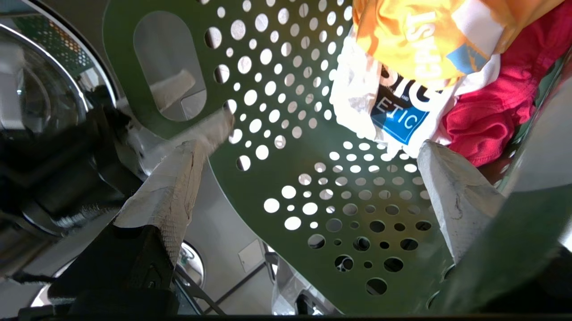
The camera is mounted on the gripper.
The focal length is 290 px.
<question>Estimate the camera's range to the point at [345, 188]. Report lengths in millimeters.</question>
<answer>380 mm</answer>
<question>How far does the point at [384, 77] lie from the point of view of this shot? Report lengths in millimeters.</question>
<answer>351 mm</answer>
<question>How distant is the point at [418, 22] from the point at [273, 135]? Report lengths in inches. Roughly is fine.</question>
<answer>8 in</answer>
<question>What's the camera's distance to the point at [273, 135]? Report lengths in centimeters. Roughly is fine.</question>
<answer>38 cm</answer>
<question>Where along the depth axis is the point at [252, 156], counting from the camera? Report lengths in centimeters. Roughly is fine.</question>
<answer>37 cm</answer>
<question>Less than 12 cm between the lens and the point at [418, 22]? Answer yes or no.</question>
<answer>no</answer>
